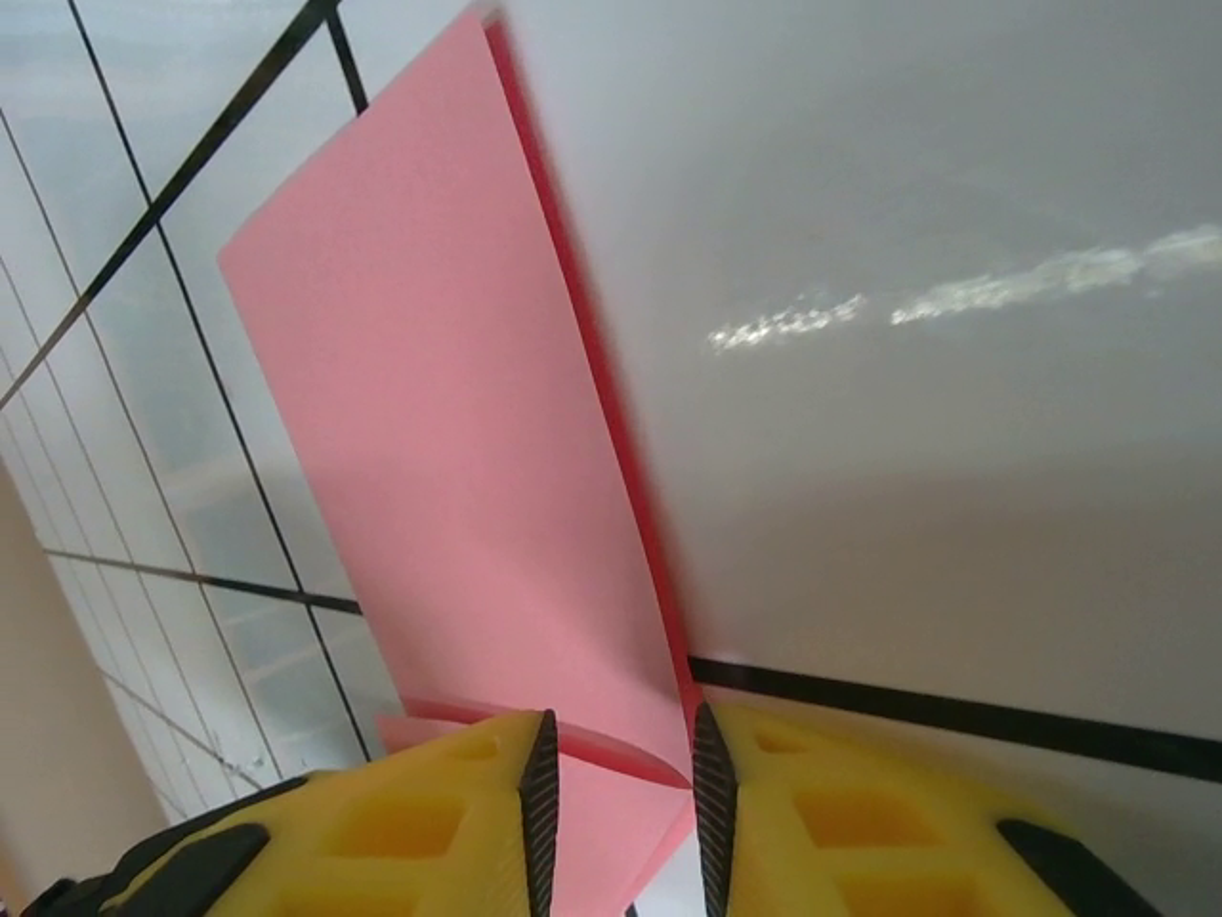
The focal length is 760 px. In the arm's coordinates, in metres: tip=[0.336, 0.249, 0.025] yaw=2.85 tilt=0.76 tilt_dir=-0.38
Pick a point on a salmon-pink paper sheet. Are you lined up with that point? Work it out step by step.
Salmon-pink paper sheet: at (396, 281)
Spot straight below the gripper: (684, 699)
Gap right in the picture ≈ -0.057 m
Gap up in the picture ≈ 0.050 m
Picture right, in the arm's axes = (cos(yaw), sin(yaw)) = (cos(2.85), sin(2.85)) = (-0.958, 0.287)
Picture up, in the arm's axes = (-sin(yaw), cos(yaw)) = (-0.287, -0.958)
Move = gap right × picture right + gap up × picture up = -0.057 × (-0.958, 0.287) + 0.050 × (-0.287, -0.958) = (0.040, -0.064) m
Target = tip + move = (0.336, 0.249) + (0.040, -0.064) = (0.376, 0.185) m
Length of the move = √(0.040² + (-0.064)²) = 0.075 m
Lined up (within 0.02 m)? 0.075 ≥ 0.02, so no
